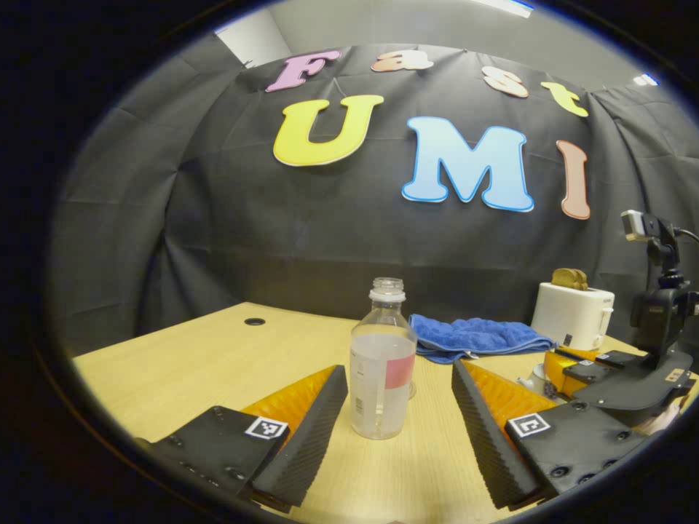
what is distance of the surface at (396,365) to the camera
Roughly 17.6 centimeters.
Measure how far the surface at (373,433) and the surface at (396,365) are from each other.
11.2 centimeters
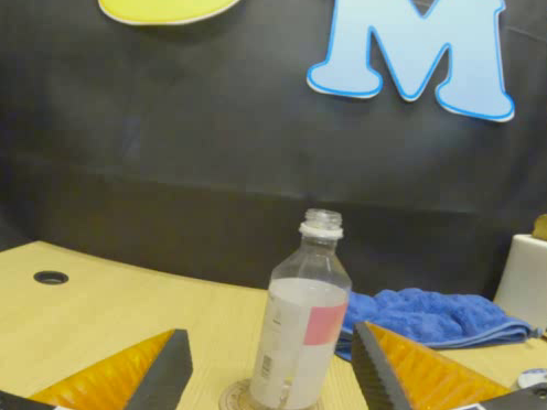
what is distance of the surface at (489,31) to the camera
Roughly 48.7 centimeters.
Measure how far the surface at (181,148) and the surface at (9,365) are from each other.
42.9 centimeters
